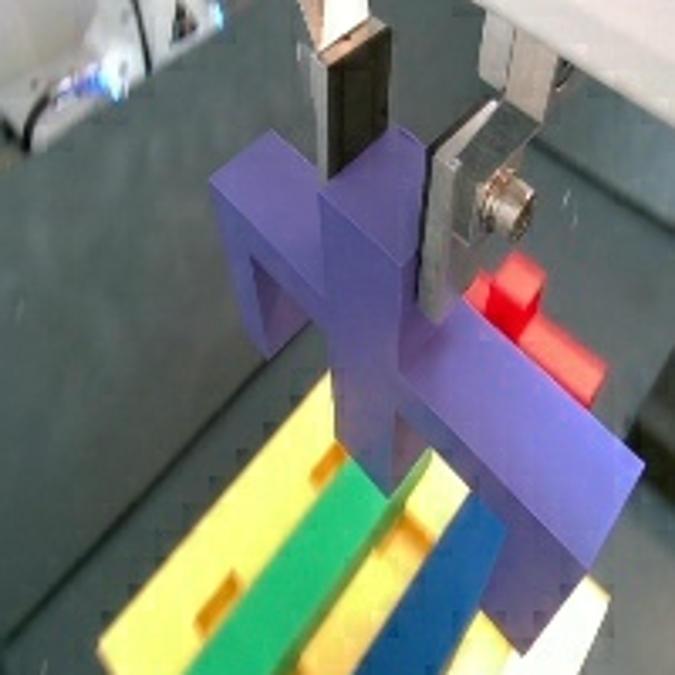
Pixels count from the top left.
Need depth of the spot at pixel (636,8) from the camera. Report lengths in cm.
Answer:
6.0
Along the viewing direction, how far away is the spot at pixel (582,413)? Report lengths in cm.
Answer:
15.2
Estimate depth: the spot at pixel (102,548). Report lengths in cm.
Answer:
41.9
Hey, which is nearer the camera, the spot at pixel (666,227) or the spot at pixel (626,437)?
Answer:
spot at pixel (626,437)
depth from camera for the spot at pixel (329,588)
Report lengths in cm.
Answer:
31.5
